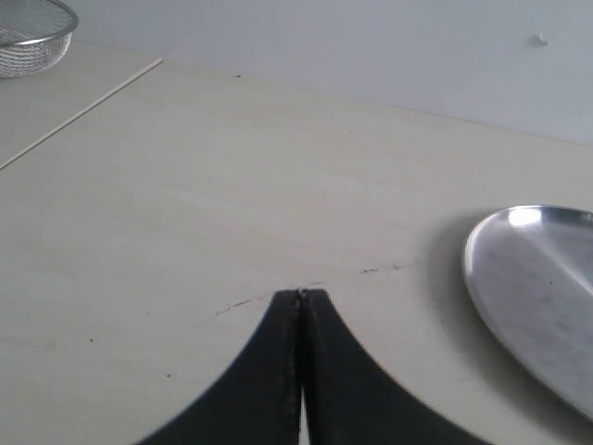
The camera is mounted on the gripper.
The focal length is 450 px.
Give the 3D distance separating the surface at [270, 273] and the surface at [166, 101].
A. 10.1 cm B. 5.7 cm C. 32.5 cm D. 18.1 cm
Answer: C
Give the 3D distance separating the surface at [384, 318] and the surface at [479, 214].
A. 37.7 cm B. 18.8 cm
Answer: B
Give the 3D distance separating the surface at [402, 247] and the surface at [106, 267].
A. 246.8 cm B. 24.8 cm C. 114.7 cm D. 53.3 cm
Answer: B
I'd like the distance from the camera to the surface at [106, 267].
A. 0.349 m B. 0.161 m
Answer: A
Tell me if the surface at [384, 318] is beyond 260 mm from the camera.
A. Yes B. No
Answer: A
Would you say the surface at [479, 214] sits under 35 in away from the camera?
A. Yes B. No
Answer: A
